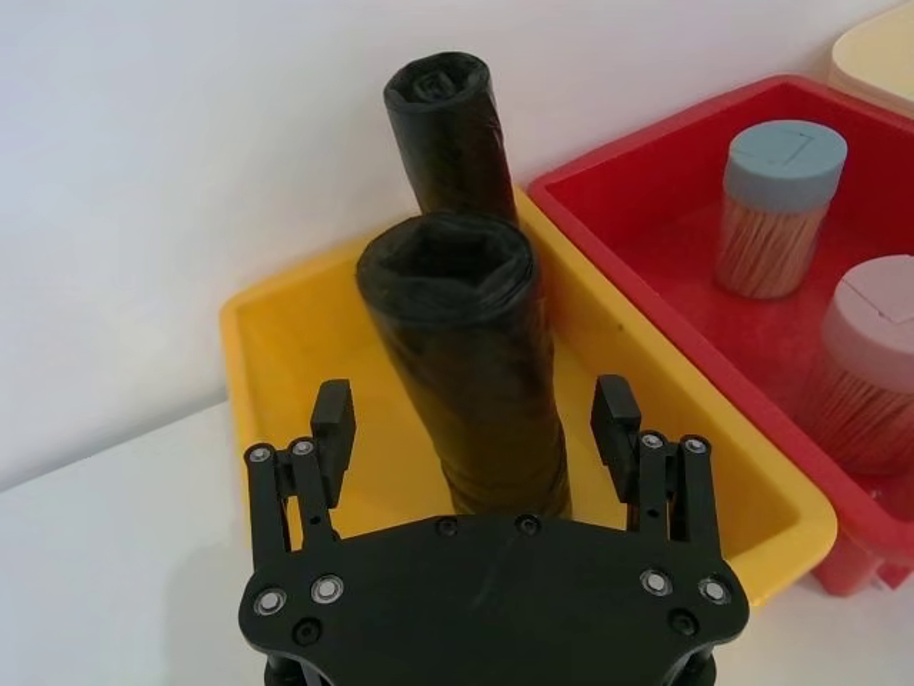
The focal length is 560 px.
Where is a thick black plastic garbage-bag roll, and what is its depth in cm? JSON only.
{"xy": [464, 345], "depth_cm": 13.8}
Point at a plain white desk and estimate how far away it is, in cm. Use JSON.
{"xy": [100, 573], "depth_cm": 30.4}
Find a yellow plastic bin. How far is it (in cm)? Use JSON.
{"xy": [287, 359], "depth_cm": 34.7}
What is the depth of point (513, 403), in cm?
16.0
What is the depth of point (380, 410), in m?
0.332
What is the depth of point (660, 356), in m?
0.224
